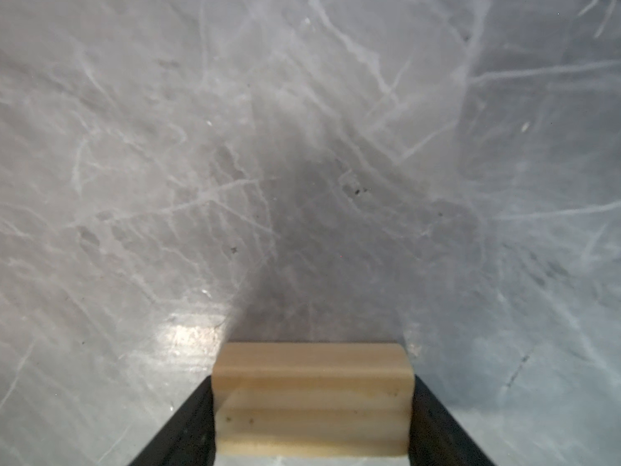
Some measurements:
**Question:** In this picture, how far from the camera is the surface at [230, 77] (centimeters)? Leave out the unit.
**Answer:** 8.0

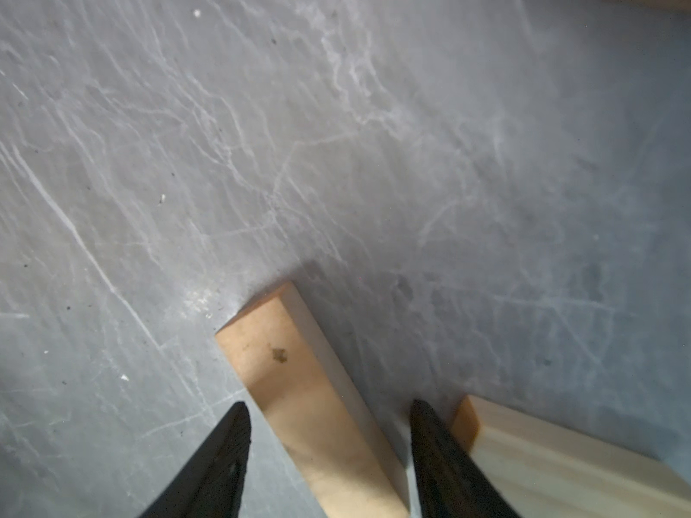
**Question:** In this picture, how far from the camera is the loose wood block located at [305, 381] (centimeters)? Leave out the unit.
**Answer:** 8.7

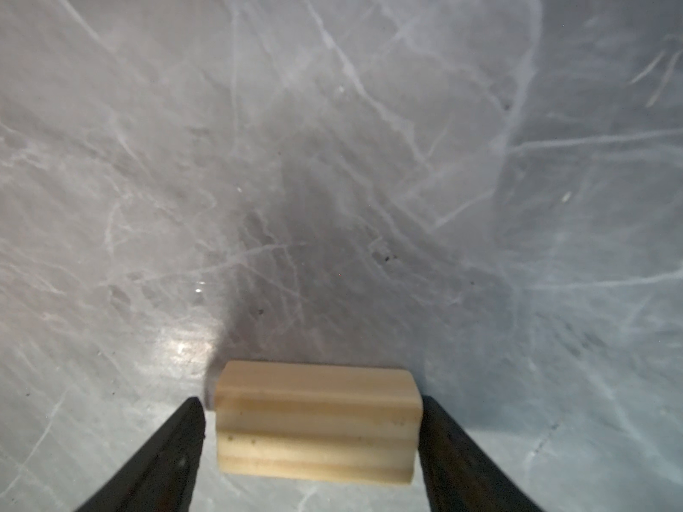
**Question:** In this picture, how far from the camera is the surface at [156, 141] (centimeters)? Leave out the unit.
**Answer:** 7.6

